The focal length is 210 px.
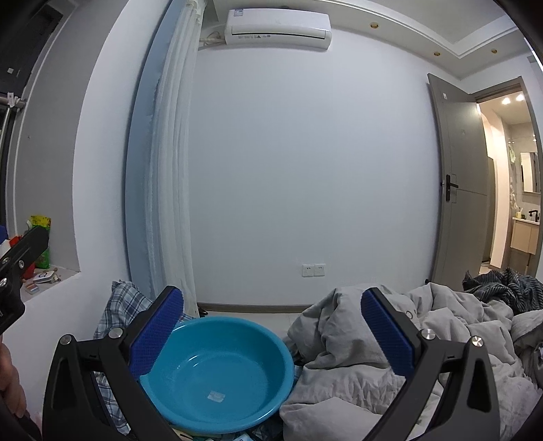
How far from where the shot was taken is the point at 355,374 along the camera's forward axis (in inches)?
10.89

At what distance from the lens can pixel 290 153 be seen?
1360mm

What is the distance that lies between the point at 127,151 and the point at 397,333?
1035 millimetres

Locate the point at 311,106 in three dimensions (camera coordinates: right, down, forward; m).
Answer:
(0.284, -0.809, 1.319)

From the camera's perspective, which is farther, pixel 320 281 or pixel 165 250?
pixel 320 281

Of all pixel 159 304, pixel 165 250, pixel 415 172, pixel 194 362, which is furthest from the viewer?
pixel 415 172

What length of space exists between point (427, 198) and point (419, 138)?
0.516 metres

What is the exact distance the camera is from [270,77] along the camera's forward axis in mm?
1281

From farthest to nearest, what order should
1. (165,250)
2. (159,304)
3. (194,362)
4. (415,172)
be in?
(415,172) > (165,250) > (194,362) > (159,304)

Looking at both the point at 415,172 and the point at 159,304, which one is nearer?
the point at 159,304

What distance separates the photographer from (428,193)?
1418mm

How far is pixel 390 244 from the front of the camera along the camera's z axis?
1465mm

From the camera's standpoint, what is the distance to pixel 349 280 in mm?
1493

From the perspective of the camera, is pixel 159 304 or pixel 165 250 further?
pixel 165 250

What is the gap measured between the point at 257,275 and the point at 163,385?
1.151m

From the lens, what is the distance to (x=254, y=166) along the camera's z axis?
136.6 centimetres

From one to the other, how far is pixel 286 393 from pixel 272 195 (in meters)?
1.202

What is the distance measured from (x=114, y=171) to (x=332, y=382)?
1.035 m

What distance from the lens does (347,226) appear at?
143.5 centimetres

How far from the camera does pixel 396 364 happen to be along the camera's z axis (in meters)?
0.061

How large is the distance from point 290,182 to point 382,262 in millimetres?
956

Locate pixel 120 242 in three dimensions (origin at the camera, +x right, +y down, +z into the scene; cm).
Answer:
(-68.7, 9.5, 78.2)

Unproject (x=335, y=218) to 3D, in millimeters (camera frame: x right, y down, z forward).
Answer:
(443, -16, 1425)
